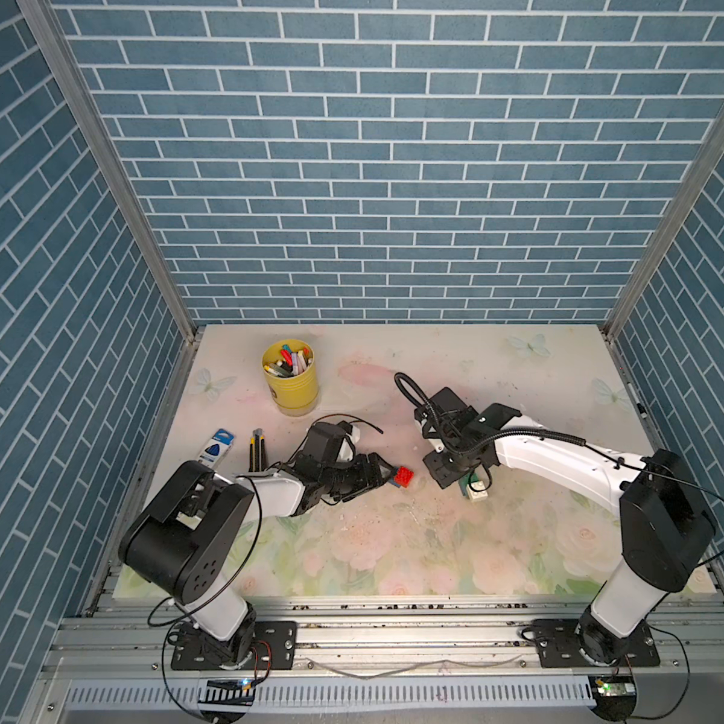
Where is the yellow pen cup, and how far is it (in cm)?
(290, 367), 101.0 cm
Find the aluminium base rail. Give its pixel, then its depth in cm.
(358, 659), 74.3 cm
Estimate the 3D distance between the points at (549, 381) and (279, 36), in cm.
92.5
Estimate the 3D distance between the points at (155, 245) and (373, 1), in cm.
69.2
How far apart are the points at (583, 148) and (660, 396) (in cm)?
60.5
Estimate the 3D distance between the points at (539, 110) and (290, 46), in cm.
46.2
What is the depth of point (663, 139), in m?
0.880
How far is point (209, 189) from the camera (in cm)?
95.2
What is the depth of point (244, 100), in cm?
82.4
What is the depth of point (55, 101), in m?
0.773
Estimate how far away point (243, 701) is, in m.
0.727
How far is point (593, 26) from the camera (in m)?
0.737
